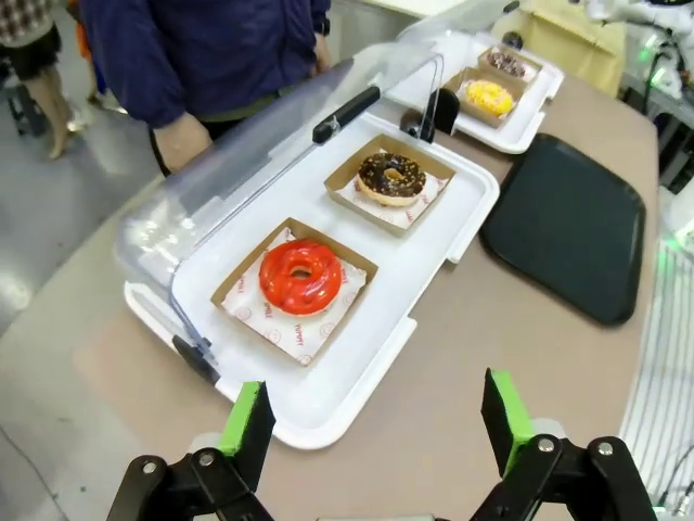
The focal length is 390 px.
**Please tell me the depth of the chocolate donut at column 392, row 176 as seen from the camera.**
53 cm.

**Depth of the red donut at column 299, row 276 from the viewer?**
45 cm.

**Report the depth value at the spot at column 454, row 344.**
43 cm.

**Work out how far the spot at column 36, row 422 is from the camera's viewpoint.**
108 cm.

**Depth of the spot at column 62, row 350 from the viewer?**
125 cm.

**What is the distance between the chocolate donut at column 392, row 176 and the spot at column 335, row 212, measured point to point?**
9 cm.

**Tell which is farther away: the spot at column 335, row 212 or the spot at column 248, row 153.**
The spot at column 335, row 212.

